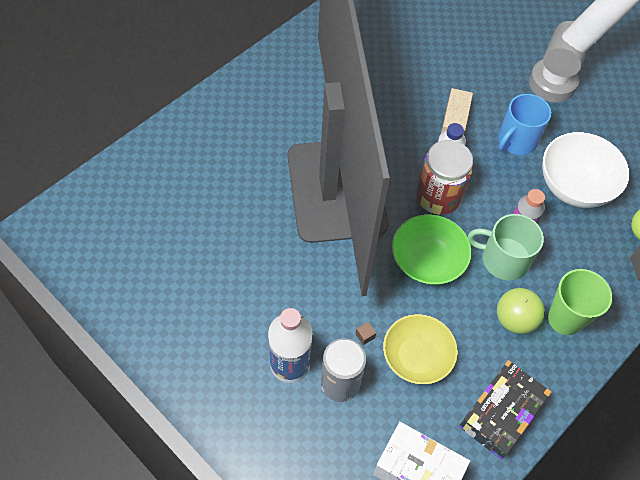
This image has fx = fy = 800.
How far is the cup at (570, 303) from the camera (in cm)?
136.1
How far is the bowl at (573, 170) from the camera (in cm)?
144.0
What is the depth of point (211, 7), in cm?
259.7
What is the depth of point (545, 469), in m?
1.901
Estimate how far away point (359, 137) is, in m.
1.147
